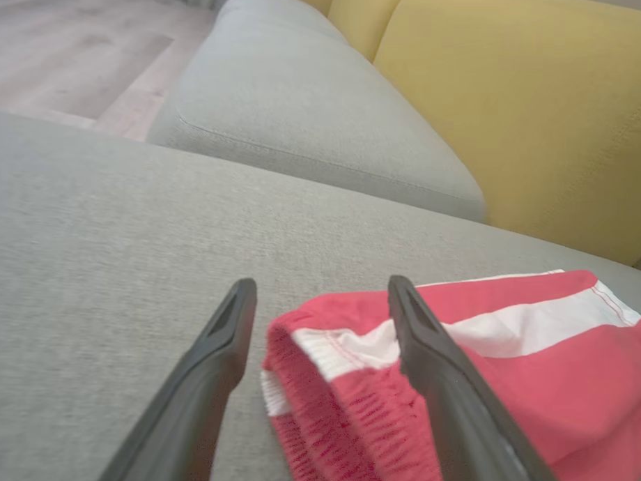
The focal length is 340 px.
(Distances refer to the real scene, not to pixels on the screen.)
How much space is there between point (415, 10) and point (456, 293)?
4.080 ft

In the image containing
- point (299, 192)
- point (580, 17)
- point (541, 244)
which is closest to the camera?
point (299, 192)

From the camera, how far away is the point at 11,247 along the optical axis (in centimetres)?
16.7

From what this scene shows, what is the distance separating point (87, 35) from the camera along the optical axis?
1.56m

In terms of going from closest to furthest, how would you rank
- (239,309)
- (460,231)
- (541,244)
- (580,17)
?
(239,309), (460,231), (541,244), (580,17)

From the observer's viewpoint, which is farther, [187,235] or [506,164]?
[506,164]

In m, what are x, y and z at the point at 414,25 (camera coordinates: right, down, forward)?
(0.307, -0.700, 1.129)

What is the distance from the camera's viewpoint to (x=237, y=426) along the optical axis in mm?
134

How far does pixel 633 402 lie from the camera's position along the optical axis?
0.17 meters

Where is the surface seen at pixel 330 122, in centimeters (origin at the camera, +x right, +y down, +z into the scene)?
(1.6, -18.5, 54.3)

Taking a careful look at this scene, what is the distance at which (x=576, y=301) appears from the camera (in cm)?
25.8

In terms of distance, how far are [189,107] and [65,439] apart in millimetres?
446

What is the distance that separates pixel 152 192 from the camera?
0.24 metres

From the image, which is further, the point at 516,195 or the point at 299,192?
the point at 516,195

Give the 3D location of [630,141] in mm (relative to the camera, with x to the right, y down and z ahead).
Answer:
(447, -144, 482)

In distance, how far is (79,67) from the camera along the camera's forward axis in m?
1.27

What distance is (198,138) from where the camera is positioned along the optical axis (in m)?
0.45

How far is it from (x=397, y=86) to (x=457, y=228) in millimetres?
935

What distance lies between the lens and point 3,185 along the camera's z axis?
20.2 centimetres

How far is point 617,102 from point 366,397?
620 mm

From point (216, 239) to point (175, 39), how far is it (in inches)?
88.01

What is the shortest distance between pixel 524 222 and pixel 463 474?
0.64m

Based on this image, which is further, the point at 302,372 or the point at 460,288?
the point at 460,288
